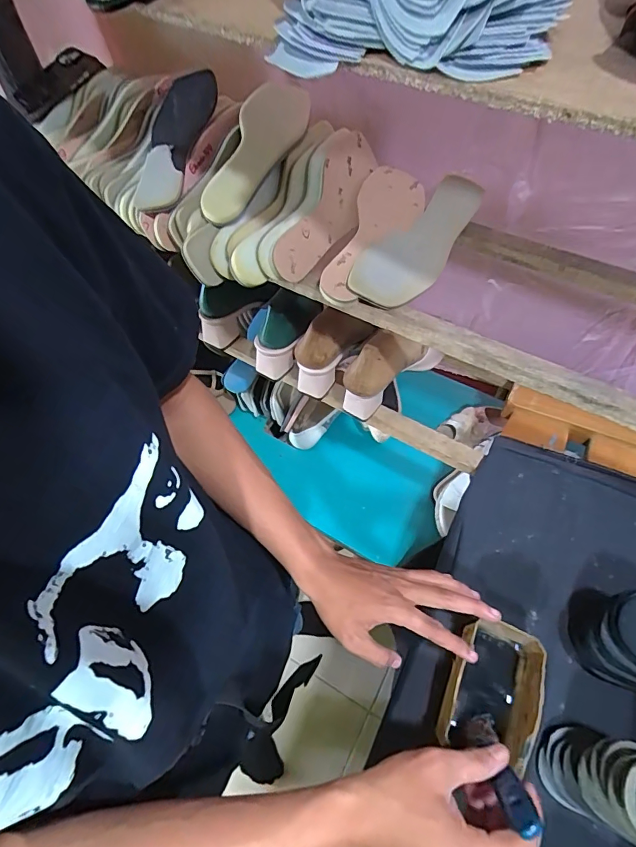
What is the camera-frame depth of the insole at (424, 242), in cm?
53.4
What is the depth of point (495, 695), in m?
0.40
